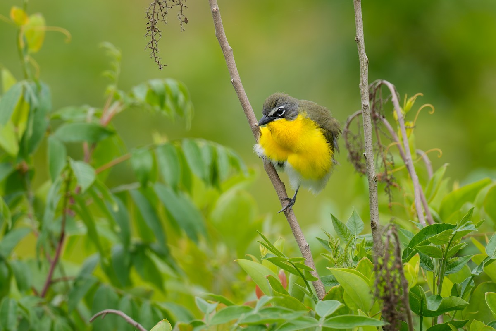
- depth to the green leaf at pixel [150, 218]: 0.922 m
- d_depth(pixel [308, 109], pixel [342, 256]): 0.380 m
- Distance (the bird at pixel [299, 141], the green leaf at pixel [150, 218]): 0.211 m
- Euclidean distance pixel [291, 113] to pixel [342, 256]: 0.386 m
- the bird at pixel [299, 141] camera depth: 0.954 m
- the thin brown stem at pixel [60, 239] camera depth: 0.888 m
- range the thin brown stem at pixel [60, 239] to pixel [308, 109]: 0.367 m
